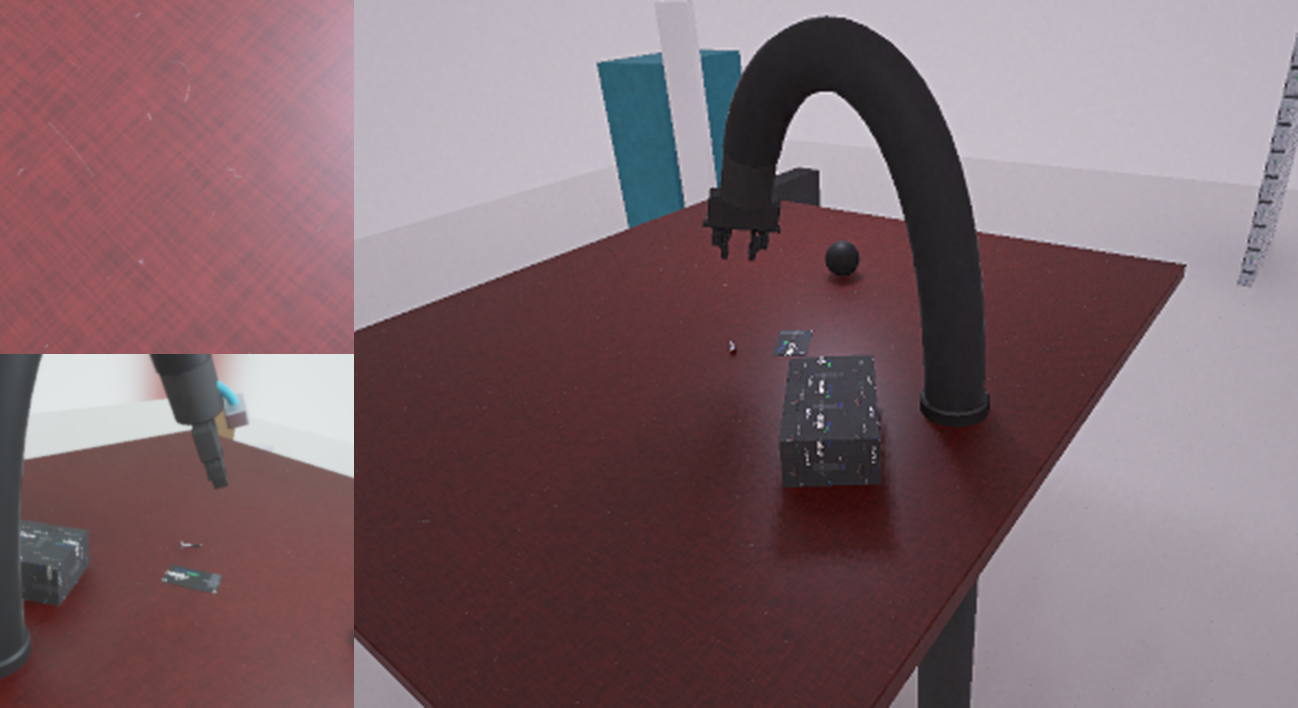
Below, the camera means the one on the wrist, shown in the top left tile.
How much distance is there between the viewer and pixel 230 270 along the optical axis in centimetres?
25.1

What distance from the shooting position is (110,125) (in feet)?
0.93

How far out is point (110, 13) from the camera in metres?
0.30

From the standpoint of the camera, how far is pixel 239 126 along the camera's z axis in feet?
0.89

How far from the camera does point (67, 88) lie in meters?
0.29

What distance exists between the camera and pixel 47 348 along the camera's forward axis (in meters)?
0.25

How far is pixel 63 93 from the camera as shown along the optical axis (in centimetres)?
29.4

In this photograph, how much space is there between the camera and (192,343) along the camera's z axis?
9.60 inches
